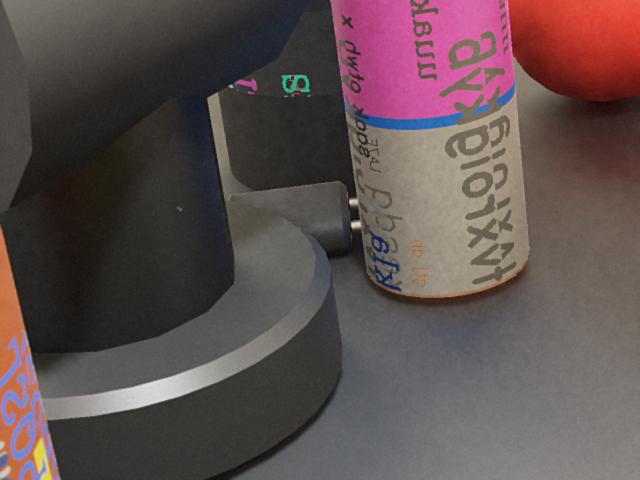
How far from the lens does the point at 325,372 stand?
0.48 m

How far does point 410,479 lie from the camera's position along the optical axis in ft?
1.48

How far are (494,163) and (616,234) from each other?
0.221 ft

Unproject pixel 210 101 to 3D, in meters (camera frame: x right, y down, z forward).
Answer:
(-0.047, -0.059, 0.727)

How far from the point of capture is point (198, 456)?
0.45m

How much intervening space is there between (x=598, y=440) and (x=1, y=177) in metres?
0.17

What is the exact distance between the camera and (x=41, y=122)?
40.2 centimetres

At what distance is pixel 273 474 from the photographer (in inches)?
18.17

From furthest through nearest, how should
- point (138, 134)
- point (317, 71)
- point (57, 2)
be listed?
1. point (317, 71)
2. point (138, 134)
3. point (57, 2)

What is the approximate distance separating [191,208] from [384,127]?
0.08 meters

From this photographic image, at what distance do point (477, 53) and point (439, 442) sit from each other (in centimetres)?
11.7

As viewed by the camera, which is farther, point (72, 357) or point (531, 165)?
point (531, 165)

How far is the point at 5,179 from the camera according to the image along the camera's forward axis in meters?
0.41

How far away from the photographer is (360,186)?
0.53 metres

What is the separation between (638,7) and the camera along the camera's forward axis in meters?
0.62

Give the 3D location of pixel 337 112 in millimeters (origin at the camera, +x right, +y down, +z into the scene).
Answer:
(6, -45, 606)

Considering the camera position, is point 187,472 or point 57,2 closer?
point 57,2

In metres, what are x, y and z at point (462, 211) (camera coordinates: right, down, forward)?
(0.043, -0.009, 0.519)

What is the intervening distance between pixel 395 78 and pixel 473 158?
1.38 inches

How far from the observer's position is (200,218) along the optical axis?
0.47 m

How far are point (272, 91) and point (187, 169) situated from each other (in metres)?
0.15

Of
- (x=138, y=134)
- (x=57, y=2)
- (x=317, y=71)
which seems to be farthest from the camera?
(x=317, y=71)

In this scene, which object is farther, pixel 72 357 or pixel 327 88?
pixel 327 88
